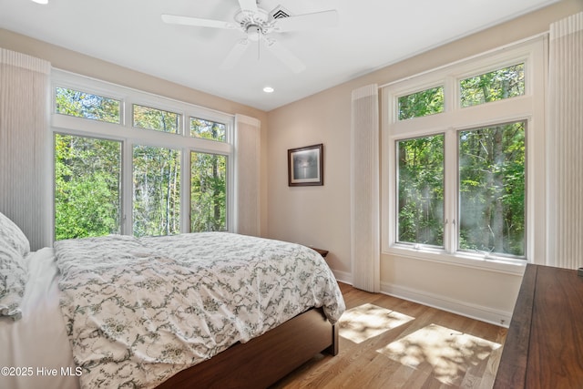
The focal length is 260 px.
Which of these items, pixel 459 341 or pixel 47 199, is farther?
pixel 47 199

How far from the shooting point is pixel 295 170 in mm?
4453

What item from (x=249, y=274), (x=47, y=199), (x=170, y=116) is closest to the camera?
(x=249, y=274)

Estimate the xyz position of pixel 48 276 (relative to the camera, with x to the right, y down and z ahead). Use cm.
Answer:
(-129, 44, 136)

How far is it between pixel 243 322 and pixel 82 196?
2.85 m

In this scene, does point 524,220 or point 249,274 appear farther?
point 524,220

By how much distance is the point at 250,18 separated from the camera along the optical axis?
2139 mm

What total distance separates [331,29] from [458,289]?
9.93 feet

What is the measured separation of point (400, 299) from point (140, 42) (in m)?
4.20

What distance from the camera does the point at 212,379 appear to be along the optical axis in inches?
51.8

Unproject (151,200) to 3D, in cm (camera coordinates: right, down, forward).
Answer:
(-196, 9, 357)

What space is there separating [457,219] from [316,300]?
2.01m

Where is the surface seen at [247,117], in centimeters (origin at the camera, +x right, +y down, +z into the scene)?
(-78, -135, 452)

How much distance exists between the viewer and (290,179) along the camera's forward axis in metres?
4.54

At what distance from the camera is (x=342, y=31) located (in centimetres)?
260

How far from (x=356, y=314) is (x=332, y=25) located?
274cm

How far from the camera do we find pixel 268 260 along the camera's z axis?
5.73 ft

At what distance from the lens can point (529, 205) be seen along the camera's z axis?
2.40 meters

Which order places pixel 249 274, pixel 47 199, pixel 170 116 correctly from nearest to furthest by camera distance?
pixel 249 274 < pixel 47 199 < pixel 170 116

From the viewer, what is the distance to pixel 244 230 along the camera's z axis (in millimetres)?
4426

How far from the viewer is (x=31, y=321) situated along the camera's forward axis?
975mm

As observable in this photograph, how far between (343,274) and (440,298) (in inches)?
49.8
